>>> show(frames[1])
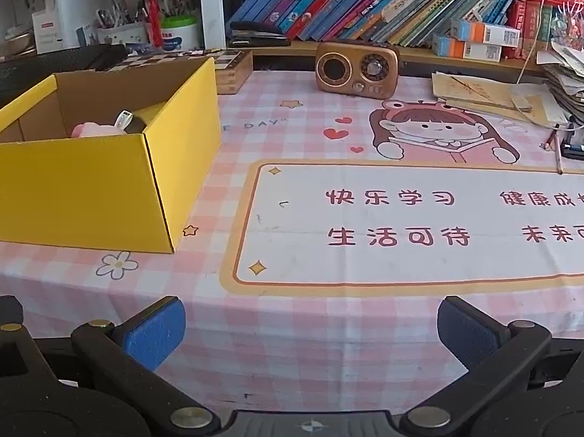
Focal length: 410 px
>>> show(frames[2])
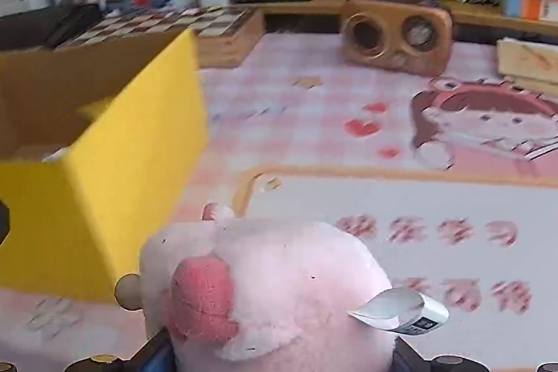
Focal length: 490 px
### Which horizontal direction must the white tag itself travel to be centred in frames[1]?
right

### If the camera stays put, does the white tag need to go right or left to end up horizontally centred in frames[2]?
left

